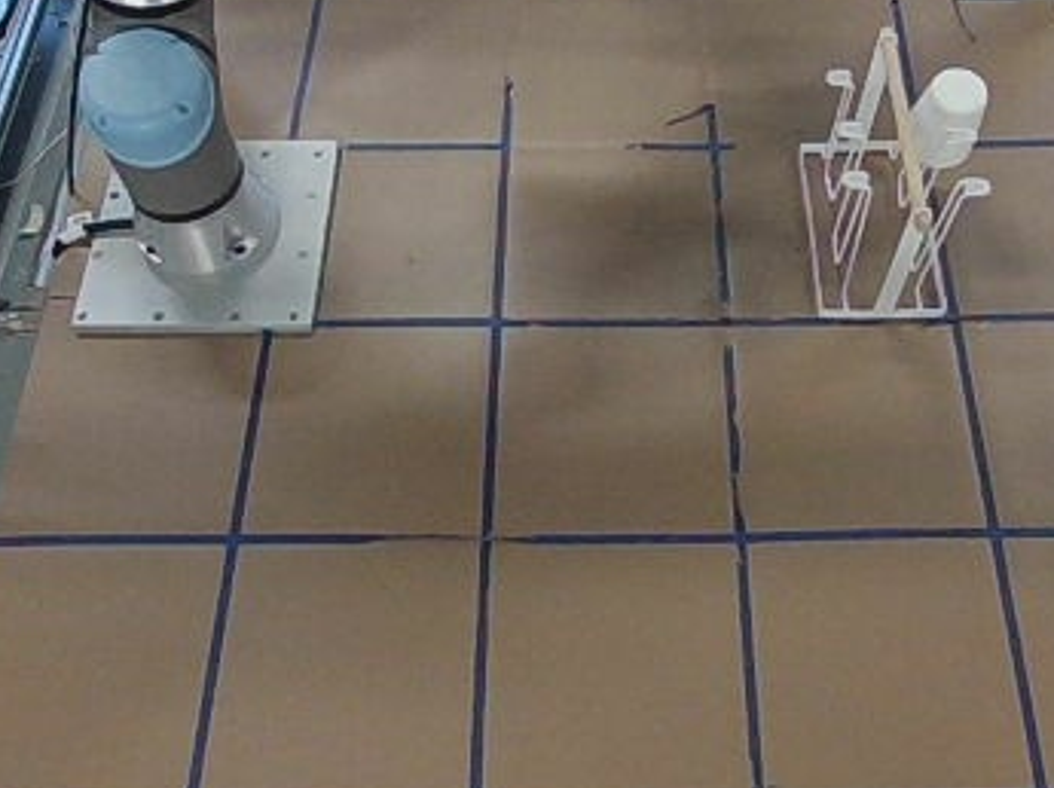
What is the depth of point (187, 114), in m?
1.032
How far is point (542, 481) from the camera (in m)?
1.091
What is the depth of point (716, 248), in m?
1.223
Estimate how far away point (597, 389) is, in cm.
114.5
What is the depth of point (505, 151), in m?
1.299
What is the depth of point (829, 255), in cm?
120.6
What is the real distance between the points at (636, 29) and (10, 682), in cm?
98.5
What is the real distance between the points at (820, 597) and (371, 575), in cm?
41.4
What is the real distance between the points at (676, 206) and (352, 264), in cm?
36.2
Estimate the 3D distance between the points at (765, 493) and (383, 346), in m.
0.419
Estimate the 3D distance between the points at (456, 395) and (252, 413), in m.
0.205
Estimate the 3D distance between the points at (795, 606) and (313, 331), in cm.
56.4
